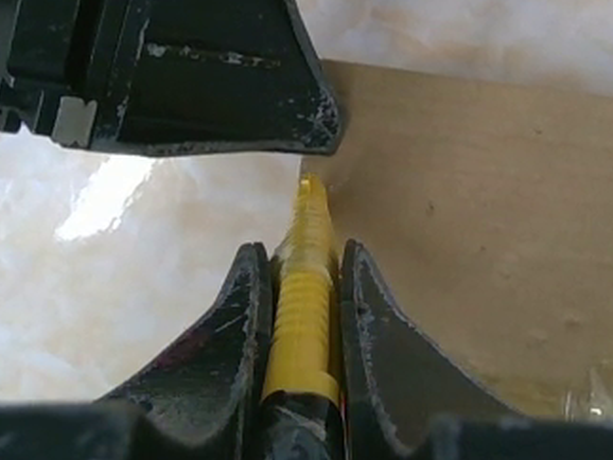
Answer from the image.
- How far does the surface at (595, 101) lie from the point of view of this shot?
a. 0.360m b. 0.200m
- b
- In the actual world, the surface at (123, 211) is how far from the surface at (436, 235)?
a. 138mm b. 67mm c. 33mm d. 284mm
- a
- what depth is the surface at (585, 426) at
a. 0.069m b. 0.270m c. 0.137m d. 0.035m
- d
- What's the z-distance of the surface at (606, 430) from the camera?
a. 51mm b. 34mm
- b
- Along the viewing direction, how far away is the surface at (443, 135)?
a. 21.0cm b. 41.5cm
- a
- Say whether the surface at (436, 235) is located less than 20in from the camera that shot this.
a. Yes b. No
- a
